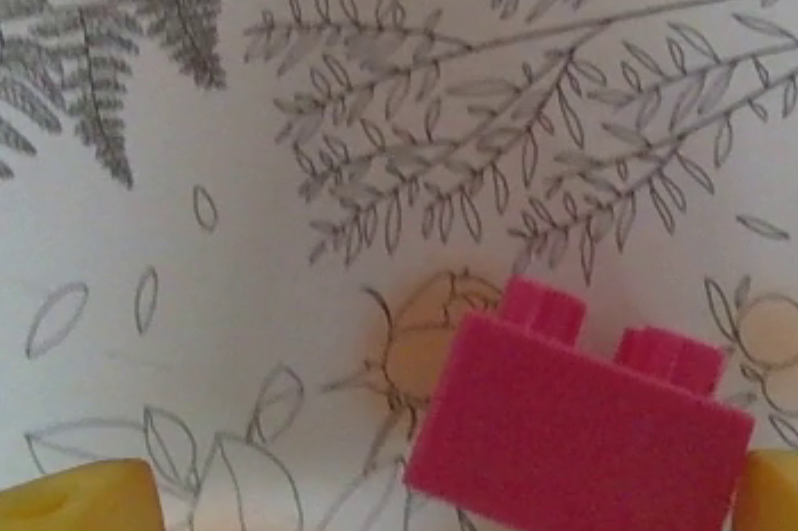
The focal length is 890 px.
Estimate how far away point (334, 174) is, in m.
0.129
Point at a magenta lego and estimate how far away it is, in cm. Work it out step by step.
Position in the image: (580, 450)
Opposite edges: (440, 373), (734, 485)
Size in pixels = sqrt((734 - 440)**2 + (485 - 373)**2) = 315 px
Physical size ~ 3.3 cm
Distance from the camera = focal length * physical size / size in pixels = 890 * 3.3 / 315 = 9.3 cm
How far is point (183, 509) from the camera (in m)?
0.121
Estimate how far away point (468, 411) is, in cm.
9.7
